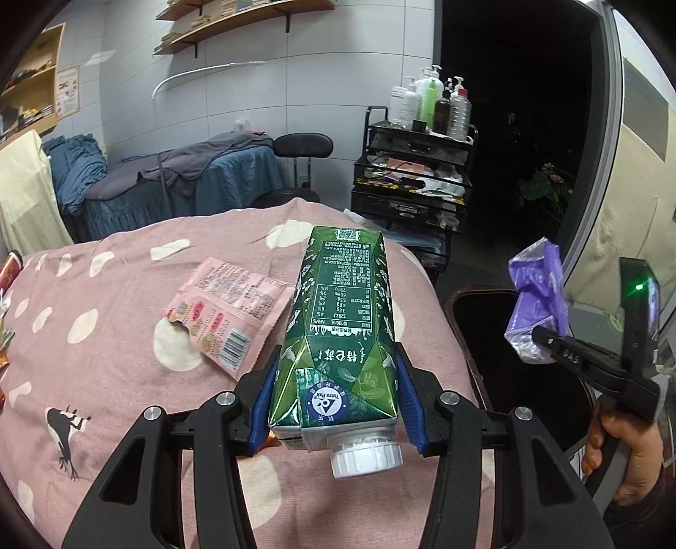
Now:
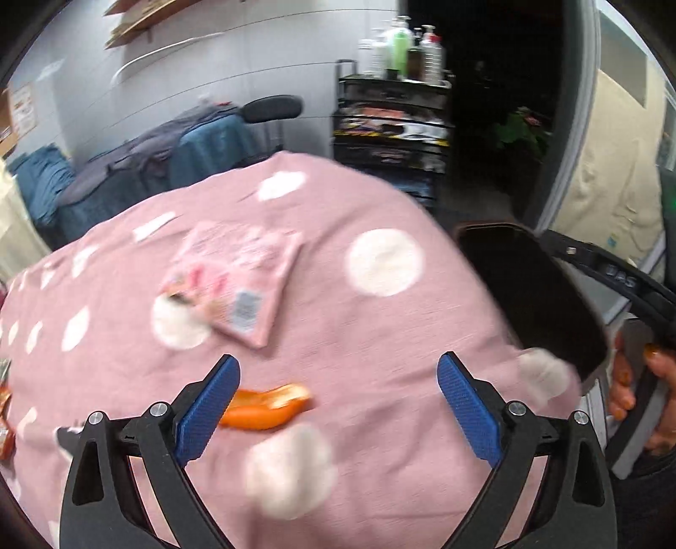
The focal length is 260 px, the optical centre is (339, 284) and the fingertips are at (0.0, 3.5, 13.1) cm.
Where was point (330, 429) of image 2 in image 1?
[282, 467]
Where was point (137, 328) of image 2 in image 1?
[138, 342]
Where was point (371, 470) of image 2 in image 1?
[310, 508]
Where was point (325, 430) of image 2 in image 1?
[278, 466]
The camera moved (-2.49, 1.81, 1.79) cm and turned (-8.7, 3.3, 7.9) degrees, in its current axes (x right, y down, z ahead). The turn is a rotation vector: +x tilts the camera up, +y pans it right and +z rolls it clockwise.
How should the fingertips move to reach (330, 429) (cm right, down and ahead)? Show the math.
Match in image 1: (282, 467)
Lens distortion: too large to triangulate
Estimated depth ~ 13.6 cm
Right of the camera ~ -0.5 cm
Down from the camera ~ 8.6 cm
From the fingertips = (right, down, depth) - fingertips = (-0.5, 8.6, 13.6) - (0.0, 3.5, 13.1) = (-0.5, 5.1, 0.5) cm
Would the fingertips close on that exact spot? no
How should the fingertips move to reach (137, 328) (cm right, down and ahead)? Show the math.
Match in image 1: (138, 342)
Lens distortion: too large to triangulate
Estimated depth ~ 19.2 cm
Right of the camera ~ -19.5 cm
Down from the camera ~ 4.3 cm
From the fingertips = (right, down, depth) - fingertips = (-19.5, 4.3, 19.2) - (0.0, 3.5, 13.1) = (-19.5, 0.8, 6.1) cm
Would the fingertips close on that exact spot? no
